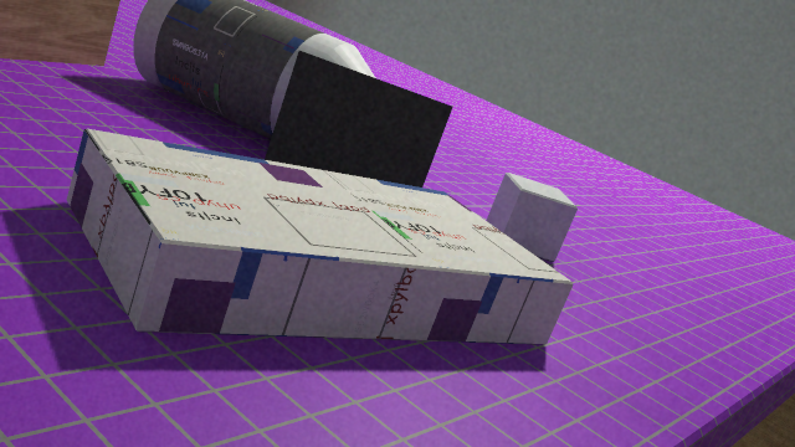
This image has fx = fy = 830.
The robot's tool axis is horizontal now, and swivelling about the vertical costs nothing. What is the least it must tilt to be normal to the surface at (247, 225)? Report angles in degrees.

90 deg

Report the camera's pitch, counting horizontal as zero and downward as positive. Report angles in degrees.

16 deg

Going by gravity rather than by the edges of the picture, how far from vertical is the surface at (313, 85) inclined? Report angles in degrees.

0 deg

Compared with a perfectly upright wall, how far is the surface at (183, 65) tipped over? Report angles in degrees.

15 deg

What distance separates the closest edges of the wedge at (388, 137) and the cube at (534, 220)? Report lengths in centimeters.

4.5 cm

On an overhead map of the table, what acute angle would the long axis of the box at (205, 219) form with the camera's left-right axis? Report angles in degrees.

33 deg

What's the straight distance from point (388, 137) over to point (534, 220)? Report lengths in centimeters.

8.3 cm

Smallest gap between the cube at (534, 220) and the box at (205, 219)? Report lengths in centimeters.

5.6 cm

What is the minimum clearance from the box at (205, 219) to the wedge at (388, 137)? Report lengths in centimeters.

3.3 cm

